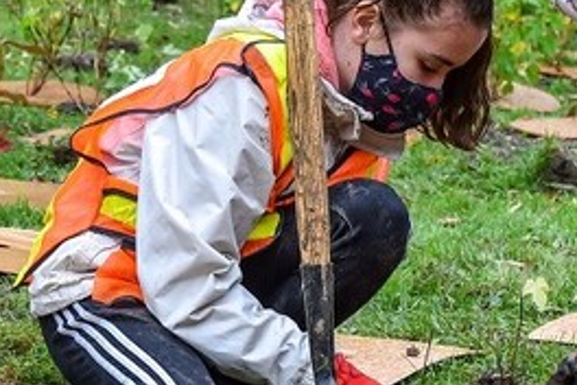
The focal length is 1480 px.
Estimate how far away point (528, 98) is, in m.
6.43
